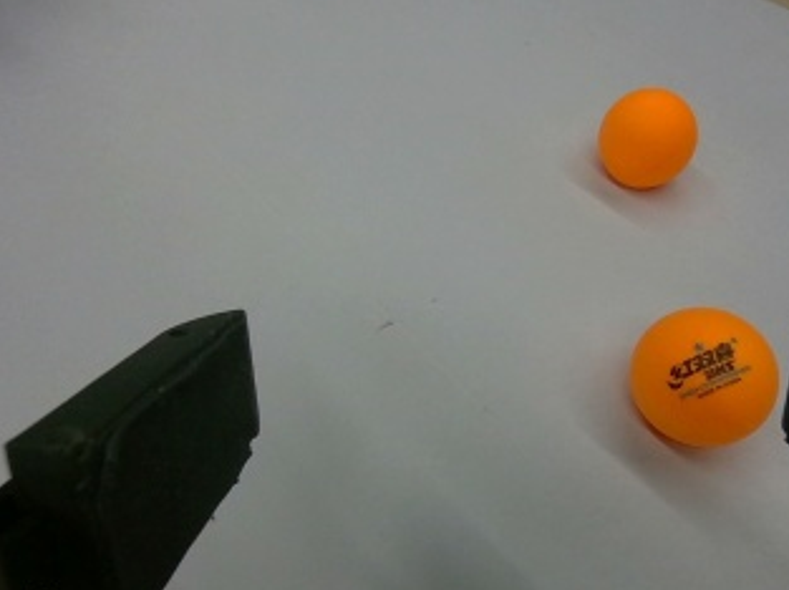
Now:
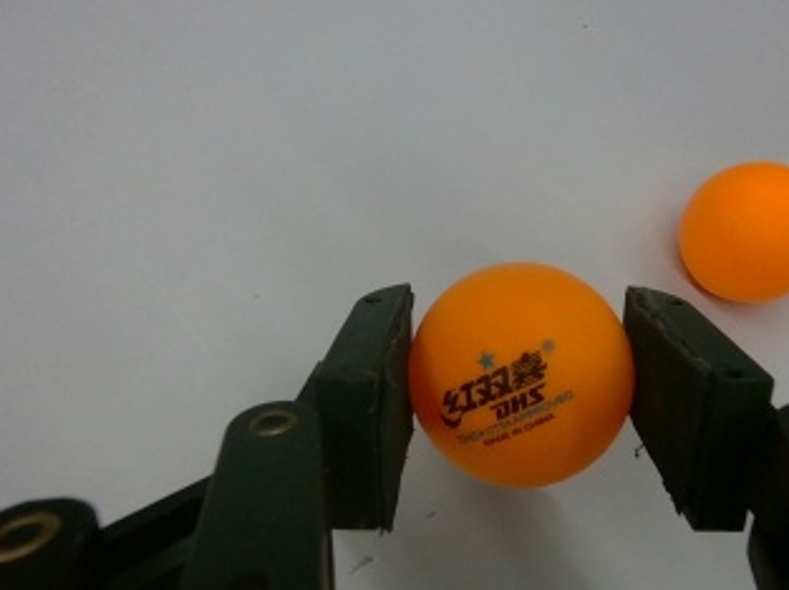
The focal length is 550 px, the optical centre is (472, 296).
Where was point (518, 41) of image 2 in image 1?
[480, 52]
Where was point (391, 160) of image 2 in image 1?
[394, 113]
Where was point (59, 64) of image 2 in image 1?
[157, 58]
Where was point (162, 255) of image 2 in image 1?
[235, 160]
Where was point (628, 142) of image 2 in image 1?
[562, 107]
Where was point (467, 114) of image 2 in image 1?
[446, 90]
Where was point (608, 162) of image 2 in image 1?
[548, 118]
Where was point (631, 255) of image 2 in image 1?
[567, 168]
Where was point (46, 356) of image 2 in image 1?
[157, 212]
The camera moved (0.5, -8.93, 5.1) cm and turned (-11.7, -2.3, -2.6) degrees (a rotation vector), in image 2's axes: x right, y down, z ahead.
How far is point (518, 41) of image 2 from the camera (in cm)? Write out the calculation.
Same point in image 1: (480, 52)
Lens distortion: small
Without the rotation = (480, 52) rotated by (11.7, 2.3, 2.6) degrees = (520, -97)
Shift in y = -97 - 41 = -138 px
Pixels from centre = -97 - 296 = -393 px
Depth = (focal length * move down - pixels from centre * move ahead) / shift = (550 * (-8.93) - (-393) * 5.1) / (-138) = (-4911.5 - (-2004.3)) / (-138) = -2907.2 / (-138) = 21.1 cm
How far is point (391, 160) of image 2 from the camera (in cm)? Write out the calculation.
Same point in image 1: (394, 113)
Lens distortion: small
Without the rotation = (394, 113) rotated by (11.7, 2.3, 2.6) degrees = (422, -25)
Shift in y = -25 - 160 = -185 px
Pixels from centre = -25 - 296 = -321 px
Depth = (focal length * move down - pixels from centre * move ahead) / shift = (550 * (-8.93) - (-321) * 5.1) / (-185) = (-4911.5 - (-1637.1)) / (-185) = -3274.4 / (-185) = 17.7 cm
